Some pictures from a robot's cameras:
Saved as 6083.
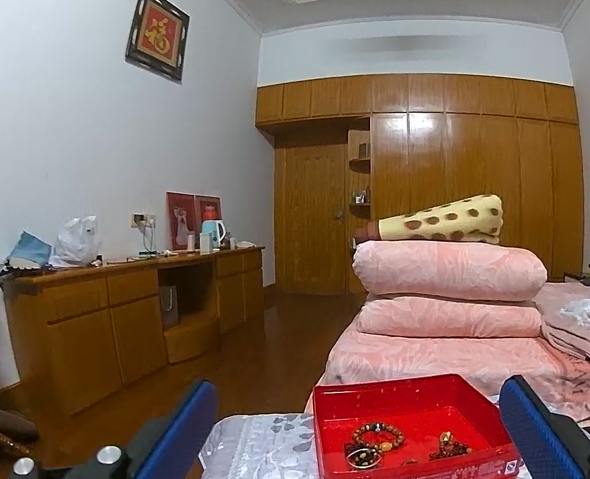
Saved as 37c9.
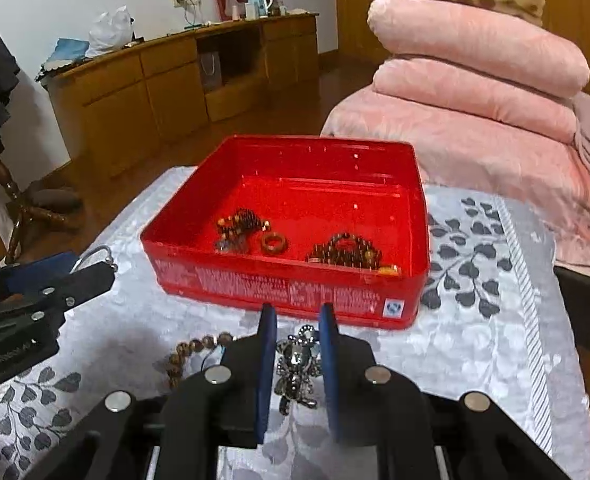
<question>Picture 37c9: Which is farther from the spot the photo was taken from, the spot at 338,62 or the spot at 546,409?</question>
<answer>spot at 338,62</answer>
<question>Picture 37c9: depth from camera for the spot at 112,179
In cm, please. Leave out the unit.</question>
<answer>150</answer>
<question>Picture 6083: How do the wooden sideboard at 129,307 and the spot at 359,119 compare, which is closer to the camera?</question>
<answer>wooden sideboard at 129,307</answer>
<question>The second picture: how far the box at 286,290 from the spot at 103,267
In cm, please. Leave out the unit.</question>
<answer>14</answer>
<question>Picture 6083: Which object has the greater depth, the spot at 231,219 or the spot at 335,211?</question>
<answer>spot at 335,211</answer>
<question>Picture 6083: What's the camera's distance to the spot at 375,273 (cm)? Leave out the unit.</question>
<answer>110</answer>
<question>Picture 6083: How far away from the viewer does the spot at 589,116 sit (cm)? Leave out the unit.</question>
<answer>245</answer>
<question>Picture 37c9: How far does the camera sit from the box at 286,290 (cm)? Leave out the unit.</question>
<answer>25</answer>
